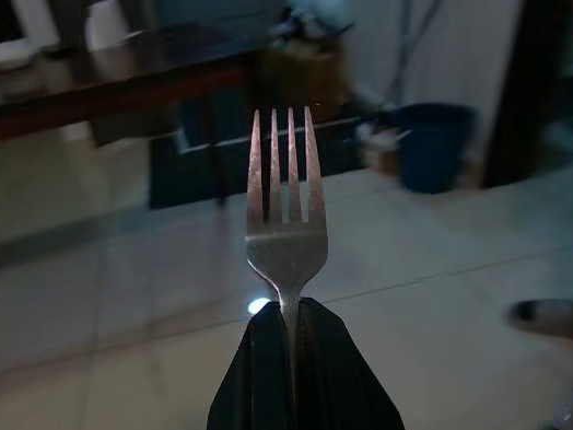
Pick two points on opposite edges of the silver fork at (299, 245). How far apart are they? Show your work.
Real size ~ 2.2 cm
Edges: (248, 249), (327, 243)
Size in the image = sqrt((327 - 248)**2 + (249 - 243)**2) = 79 px
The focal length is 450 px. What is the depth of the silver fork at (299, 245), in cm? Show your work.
Distance from the camera = focal length * real size / size in the image = 450 * 2.2 / 79 = 12.5 cm
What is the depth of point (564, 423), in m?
0.85
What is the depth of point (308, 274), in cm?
11.7
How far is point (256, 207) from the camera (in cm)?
13.0
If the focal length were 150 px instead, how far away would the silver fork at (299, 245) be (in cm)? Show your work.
Distance from the camera = focal length * real size / size in the image = 150 * 2.2 / 79 = 4.2 cm
